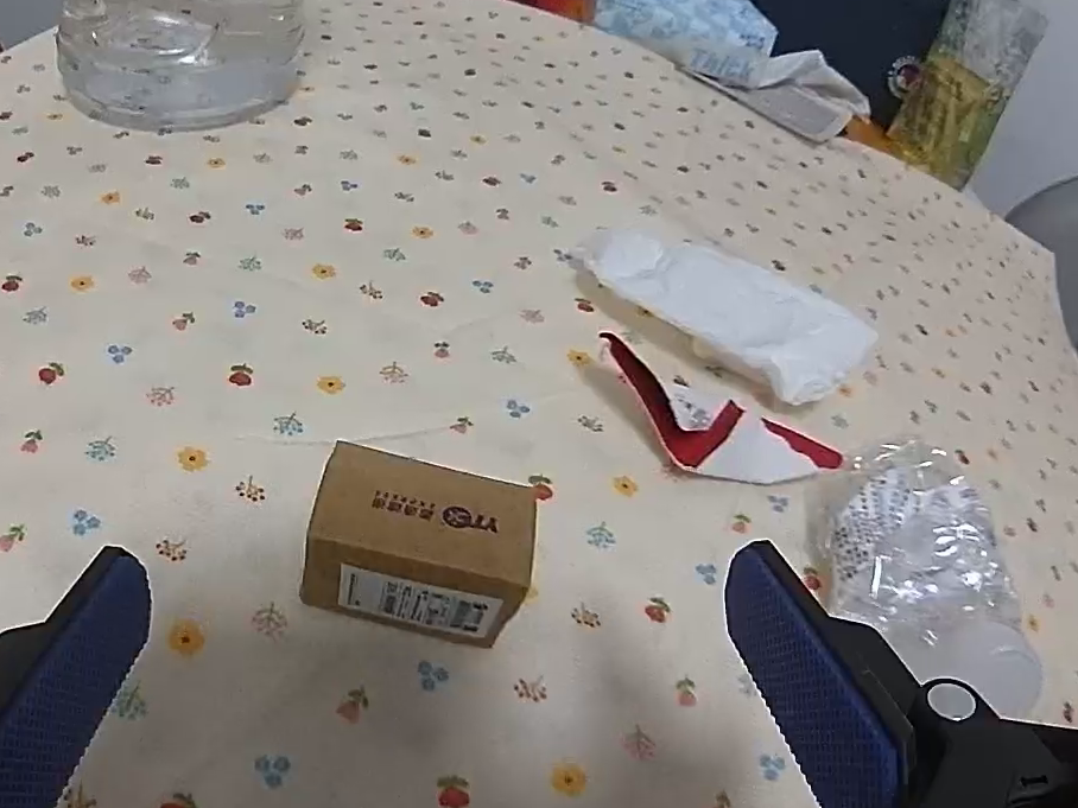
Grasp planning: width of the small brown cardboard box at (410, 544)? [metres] About 0.04 m.
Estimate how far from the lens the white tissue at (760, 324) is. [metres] About 0.24 m.
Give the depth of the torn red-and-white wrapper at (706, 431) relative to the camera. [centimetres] About 21 cm.
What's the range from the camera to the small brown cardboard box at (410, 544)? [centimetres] About 14 cm.
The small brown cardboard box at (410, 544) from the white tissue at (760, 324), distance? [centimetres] About 16 cm.
